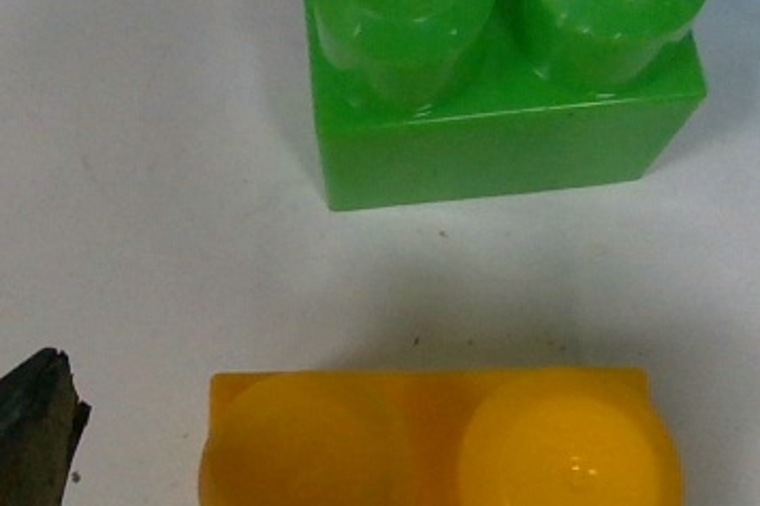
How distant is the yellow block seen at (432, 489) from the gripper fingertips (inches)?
0.7 inches
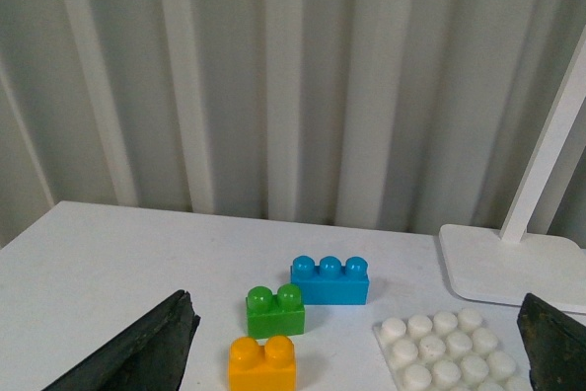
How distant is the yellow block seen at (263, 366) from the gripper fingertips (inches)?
11.7 inches
